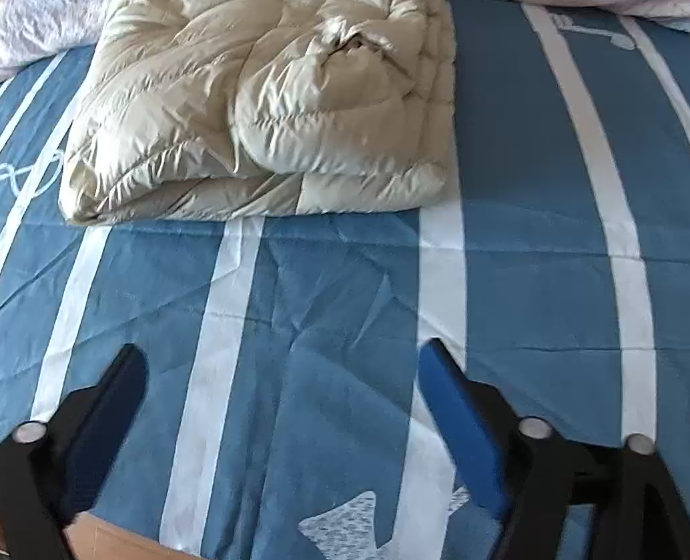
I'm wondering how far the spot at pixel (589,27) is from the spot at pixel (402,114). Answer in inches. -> ~12 in
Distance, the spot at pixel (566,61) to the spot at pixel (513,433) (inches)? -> Best guess: 14 in.
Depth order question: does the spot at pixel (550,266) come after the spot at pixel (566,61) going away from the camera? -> No
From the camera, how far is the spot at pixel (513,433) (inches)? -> Roughly 3 in from the viewpoint.
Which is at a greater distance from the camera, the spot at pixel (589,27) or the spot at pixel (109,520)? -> The spot at pixel (589,27) lies farther out.
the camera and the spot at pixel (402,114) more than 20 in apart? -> No
